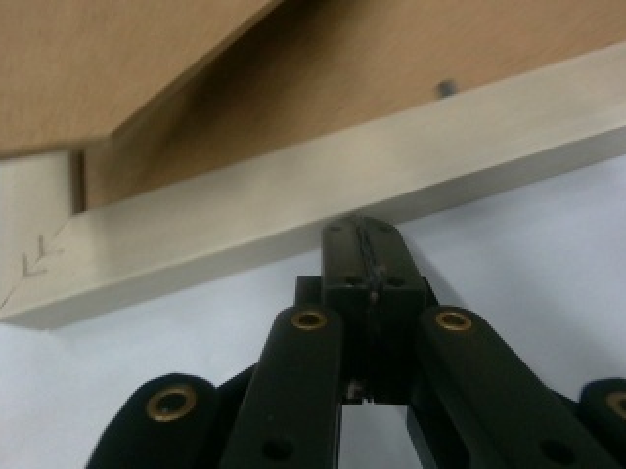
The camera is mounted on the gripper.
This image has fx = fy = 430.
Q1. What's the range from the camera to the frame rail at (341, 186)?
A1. 12.2 centimeters.

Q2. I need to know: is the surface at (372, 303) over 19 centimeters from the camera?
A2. No.

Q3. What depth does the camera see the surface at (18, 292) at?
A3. 13.5 centimeters.

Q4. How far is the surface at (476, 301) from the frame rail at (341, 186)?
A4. 5.7 centimeters.

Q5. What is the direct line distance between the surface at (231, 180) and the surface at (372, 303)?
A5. 8.2 centimeters.

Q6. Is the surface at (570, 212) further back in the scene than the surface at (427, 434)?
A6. Yes.

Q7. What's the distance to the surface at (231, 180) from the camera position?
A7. 14.3 centimeters.

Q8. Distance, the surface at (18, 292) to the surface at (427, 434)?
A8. 13.1 centimeters.

